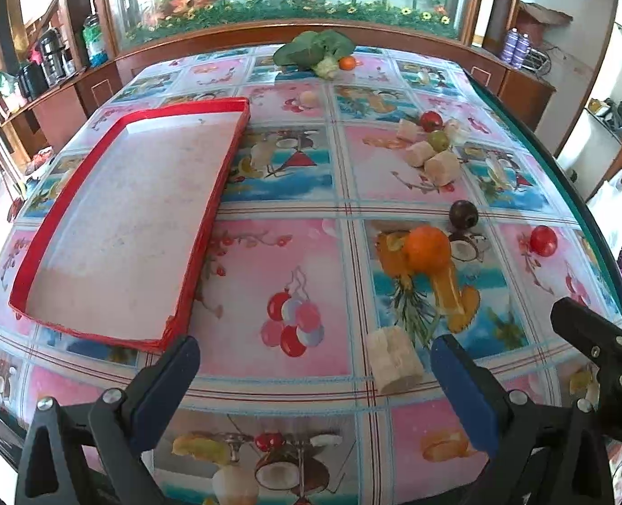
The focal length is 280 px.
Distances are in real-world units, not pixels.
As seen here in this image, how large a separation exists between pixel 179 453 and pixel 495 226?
1.031 ft

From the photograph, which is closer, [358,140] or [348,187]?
[348,187]

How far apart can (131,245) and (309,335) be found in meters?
0.166

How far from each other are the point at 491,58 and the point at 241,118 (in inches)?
56.65

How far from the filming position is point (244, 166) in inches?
10.31

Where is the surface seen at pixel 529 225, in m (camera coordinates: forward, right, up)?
(0.233, 0.237, 0.031)

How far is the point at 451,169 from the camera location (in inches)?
9.61

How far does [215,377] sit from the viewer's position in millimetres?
150

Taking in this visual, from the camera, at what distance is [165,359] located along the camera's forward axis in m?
0.084

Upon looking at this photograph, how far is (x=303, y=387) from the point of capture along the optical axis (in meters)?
0.149

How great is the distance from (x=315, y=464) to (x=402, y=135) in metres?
0.321

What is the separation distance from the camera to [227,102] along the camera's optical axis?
292 millimetres

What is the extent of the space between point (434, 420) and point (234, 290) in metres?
0.156

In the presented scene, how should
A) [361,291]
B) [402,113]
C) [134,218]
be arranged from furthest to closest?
[402,113] → [134,218] → [361,291]

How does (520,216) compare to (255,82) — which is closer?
(520,216)

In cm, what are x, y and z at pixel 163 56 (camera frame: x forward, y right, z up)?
(94.7, -70.7, 94.0)

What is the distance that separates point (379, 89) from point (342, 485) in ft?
1.612

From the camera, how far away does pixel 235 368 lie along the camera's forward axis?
15.5cm

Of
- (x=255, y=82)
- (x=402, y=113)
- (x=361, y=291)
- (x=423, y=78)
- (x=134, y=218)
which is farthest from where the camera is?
(x=423, y=78)

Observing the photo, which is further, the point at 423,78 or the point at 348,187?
the point at 423,78

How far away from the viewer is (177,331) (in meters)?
0.143

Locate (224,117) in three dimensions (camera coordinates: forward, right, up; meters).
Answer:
(0.307, -0.109, 0.169)

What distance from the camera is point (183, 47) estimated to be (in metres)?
0.931
